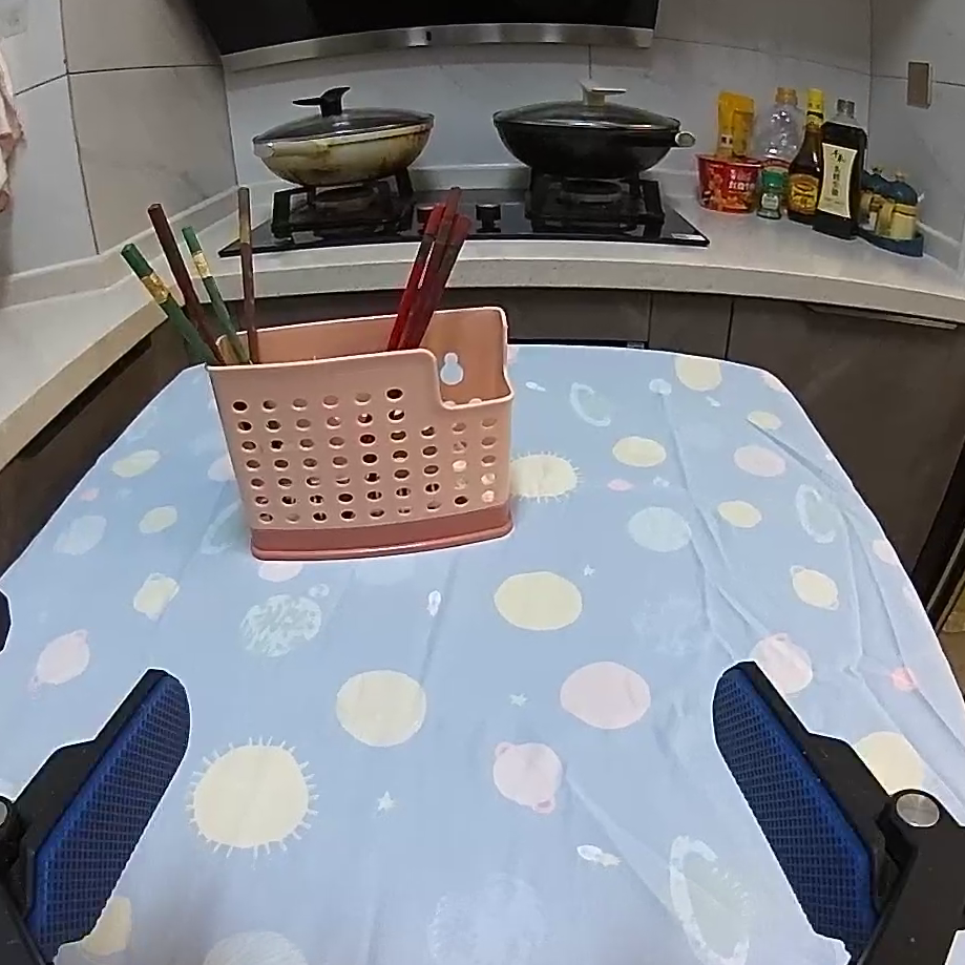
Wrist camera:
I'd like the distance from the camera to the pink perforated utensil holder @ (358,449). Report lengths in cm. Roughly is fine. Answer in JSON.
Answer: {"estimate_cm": 37}
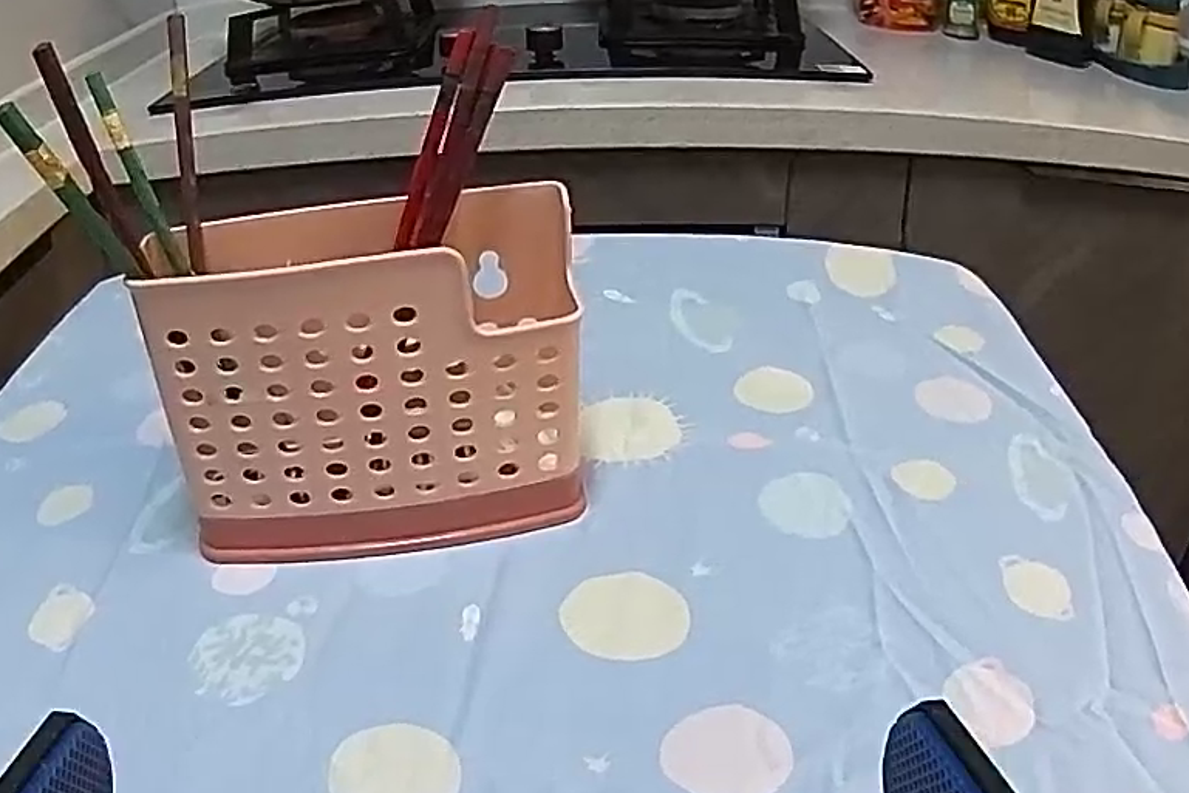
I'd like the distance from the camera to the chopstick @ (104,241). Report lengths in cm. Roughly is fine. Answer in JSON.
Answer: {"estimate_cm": 34}
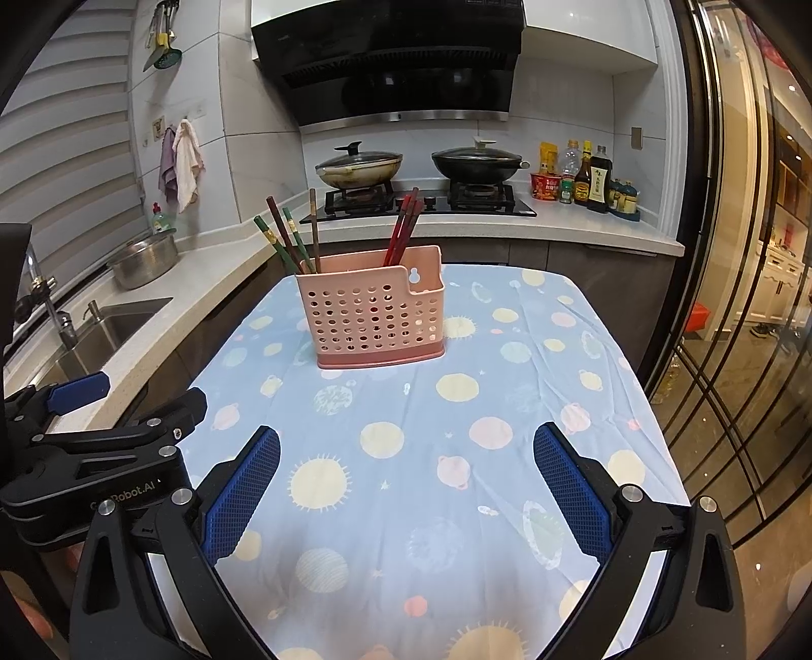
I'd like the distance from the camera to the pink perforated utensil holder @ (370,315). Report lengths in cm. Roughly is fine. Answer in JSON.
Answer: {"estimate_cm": 37}
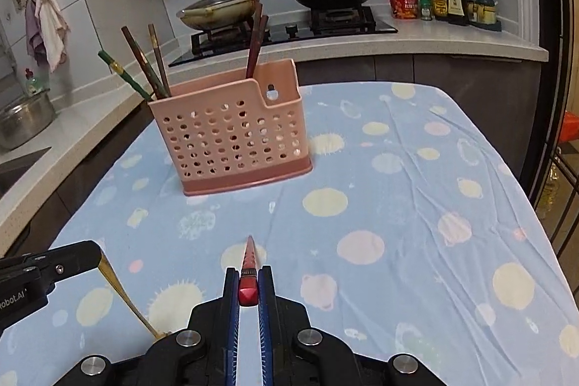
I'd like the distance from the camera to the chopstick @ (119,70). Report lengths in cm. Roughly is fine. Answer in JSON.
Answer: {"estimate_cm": 31}
